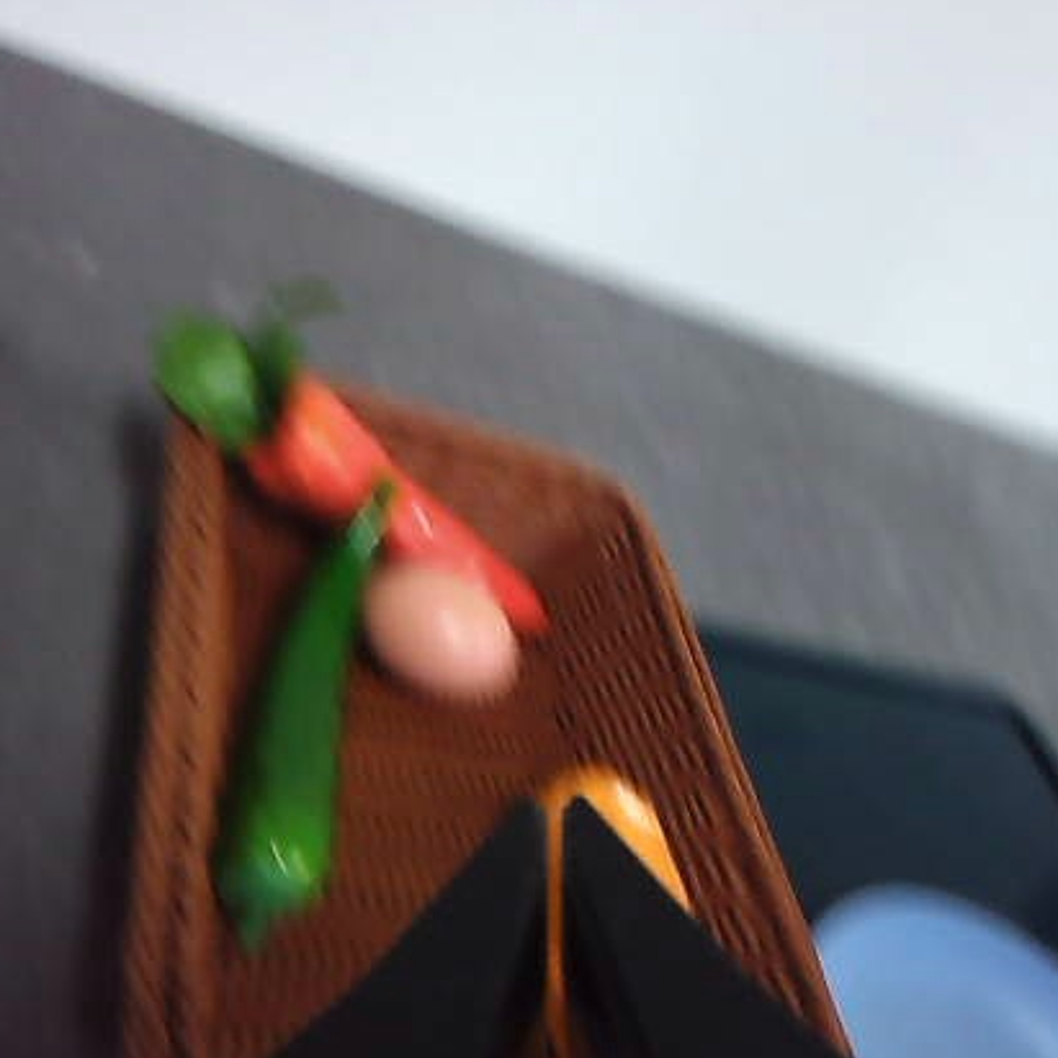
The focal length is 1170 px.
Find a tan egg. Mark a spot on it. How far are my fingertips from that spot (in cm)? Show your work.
Where the fingertips would meet: at (564, 830), depth ≈ 12.3 cm
Tan egg: at (436, 626), depth ≈ 39.9 cm
Ahead = object depth − fingertip depth = 39.9 − 12.3 = 27.6 cm
Right of the fingertips ≈ -4.2 cm
Down from the fingertips ≈ -0.3 cm
Distance = √(ahead² + right² + down²) = √(27.6² + (-4.2)² + (-0.3)²) = 27.9 cm
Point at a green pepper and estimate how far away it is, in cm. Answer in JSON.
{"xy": [274, 845], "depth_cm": 30.7}
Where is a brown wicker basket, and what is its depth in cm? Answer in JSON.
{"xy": [613, 691], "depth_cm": 43.9}
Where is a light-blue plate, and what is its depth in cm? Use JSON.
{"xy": [974, 1025], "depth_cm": 45.7}
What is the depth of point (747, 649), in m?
0.572
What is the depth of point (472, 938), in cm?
9.1
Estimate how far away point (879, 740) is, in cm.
57.2
